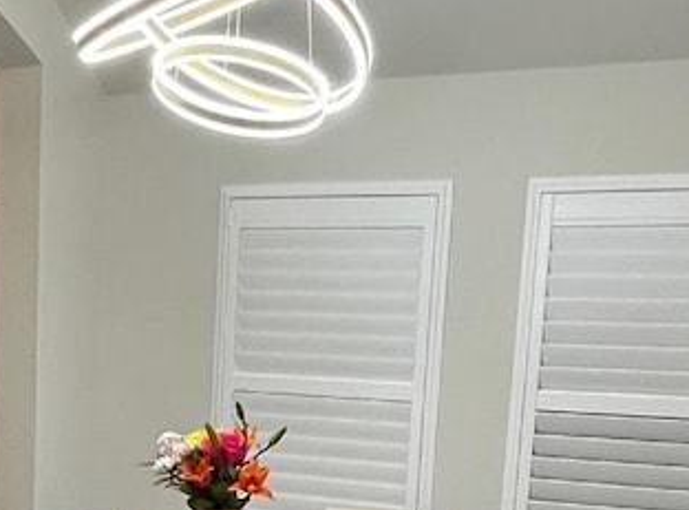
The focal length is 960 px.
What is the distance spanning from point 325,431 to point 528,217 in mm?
1153

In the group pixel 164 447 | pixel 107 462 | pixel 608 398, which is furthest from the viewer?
pixel 107 462

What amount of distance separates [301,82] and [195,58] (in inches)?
15.3

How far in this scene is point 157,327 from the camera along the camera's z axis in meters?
4.13

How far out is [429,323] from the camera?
12.4ft

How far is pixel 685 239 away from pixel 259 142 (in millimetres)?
1676

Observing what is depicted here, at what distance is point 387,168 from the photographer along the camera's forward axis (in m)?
3.89

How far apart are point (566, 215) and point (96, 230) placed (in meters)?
2.00

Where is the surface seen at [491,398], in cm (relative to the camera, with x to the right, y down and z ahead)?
(55, 55, 368)

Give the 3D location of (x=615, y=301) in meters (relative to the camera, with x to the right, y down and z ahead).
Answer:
(0.96, 0.17, 3.54)

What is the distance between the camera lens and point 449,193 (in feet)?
12.4

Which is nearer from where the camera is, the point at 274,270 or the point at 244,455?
the point at 244,455

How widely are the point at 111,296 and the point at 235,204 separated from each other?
71 centimetres

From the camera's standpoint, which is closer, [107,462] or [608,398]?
[608,398]

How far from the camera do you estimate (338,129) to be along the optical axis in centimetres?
395

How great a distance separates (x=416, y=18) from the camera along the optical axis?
369 cm

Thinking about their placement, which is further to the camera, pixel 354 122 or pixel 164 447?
pixel 354 122

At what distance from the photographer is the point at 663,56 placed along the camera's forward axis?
3573 millimetres

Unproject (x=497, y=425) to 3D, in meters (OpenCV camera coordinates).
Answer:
(0.58, 0.64, 3.67)

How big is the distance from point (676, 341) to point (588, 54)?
3.49 ft

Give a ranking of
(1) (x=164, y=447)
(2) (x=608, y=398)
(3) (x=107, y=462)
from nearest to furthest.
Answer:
(1) (x=164, y=447), (2) (x=608, y=398), (3) (x=107, y=462)

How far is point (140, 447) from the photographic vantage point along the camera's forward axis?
4128 mm

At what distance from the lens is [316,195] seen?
155 inches
